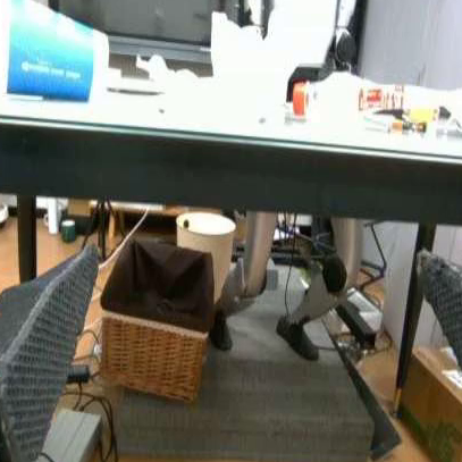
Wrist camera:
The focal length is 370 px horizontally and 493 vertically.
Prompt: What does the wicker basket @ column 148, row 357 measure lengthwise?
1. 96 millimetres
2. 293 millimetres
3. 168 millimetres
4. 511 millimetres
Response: 2

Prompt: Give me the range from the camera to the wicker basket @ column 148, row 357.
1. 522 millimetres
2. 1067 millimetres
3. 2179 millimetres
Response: 2

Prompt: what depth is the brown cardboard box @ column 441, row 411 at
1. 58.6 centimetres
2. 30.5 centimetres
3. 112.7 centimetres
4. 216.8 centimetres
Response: 3

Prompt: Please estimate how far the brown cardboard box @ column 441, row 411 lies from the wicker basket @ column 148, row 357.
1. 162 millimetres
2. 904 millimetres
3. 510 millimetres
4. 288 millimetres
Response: 2

